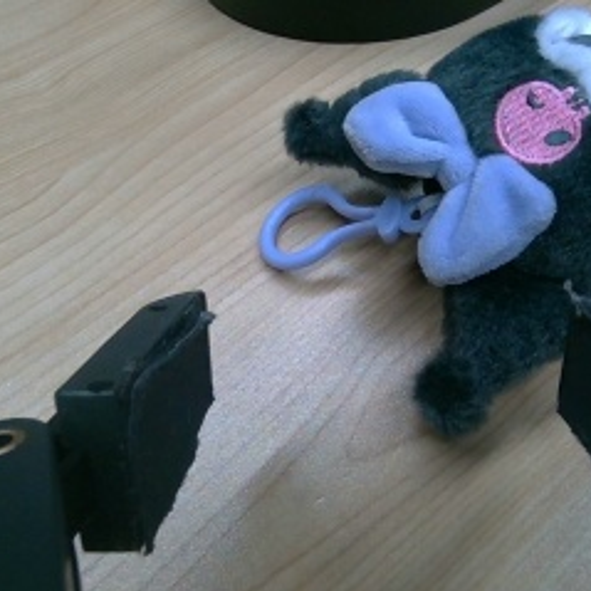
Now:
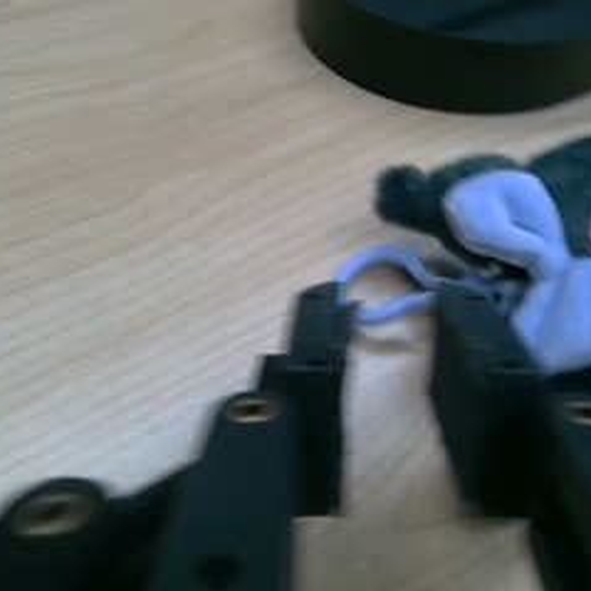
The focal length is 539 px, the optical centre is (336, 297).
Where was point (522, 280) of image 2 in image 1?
[439, 192]
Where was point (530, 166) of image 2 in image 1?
[429, 75]
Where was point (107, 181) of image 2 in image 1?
[21, 174]
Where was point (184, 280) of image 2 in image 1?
[111, 258]
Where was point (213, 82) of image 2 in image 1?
[117, 55]
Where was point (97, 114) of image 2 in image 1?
[1, 109]
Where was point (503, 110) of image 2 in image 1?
[416, 29]
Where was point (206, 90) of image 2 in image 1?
[110, 64]
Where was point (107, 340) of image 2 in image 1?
[41, 330]
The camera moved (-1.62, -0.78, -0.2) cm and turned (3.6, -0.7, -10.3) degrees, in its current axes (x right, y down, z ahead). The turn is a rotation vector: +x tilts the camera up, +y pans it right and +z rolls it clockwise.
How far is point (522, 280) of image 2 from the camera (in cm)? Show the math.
Match in image 1: (439, 192)
Lens distortion: small
Without the rotation = (439, 192) rotated by (-3.6, 0.7, 10.3) degrees = (459, 247)
Disparity in x = 459 - 522 = -63 px
Pixels from centre = 459 - 336 = 123 px
Depth = (focal length × move right - pixels from centre × move ahead) / disparity = (539 × (-1.62) - 123 × (-0.2)) / (-63) = (-873.18 - (-24.6)) / (-63) = -848.58 / (-63) = 13.5 cm
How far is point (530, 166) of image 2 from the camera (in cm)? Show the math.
Match in image 1: (429, 75)
Lens distortion: small
Without the rotation = (429, 75) rotated by (-3.6, 0.7, 10.3) degrees = (468, 133)
Disparity in x = 468 - 530 = -62 px
Pixels from centre = 468 - 336 = 132 px
Depth = (focal length × move right - pixels from centre × move ahead) / disparity = (539 × (-1.62) - 132 × (-0.2)) / (-62) = (-873.18 - (-26.4)) / (-62) = -846.78 / (-62) = 13.7 cm
